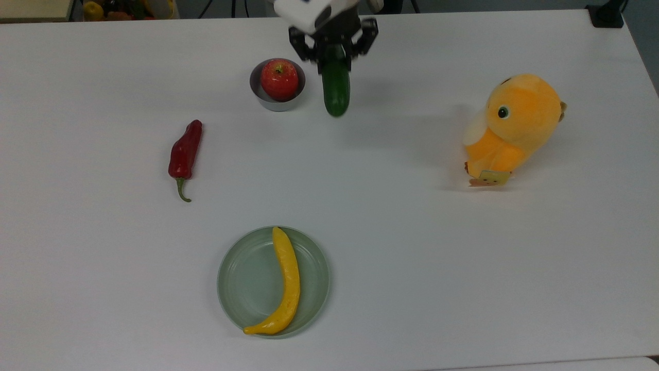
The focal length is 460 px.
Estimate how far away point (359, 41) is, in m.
0.750
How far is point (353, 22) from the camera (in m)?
0.666
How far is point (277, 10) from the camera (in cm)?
59.6
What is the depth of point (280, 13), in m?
0.596
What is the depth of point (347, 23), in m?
0.653
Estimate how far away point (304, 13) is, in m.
0.579
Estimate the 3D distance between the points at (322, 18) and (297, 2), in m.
0.037
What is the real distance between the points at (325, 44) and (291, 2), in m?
0.134
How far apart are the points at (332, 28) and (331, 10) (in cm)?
5.4
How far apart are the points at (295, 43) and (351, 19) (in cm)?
10.1
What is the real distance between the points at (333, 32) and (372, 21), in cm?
8.3
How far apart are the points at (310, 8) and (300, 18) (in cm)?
1.7
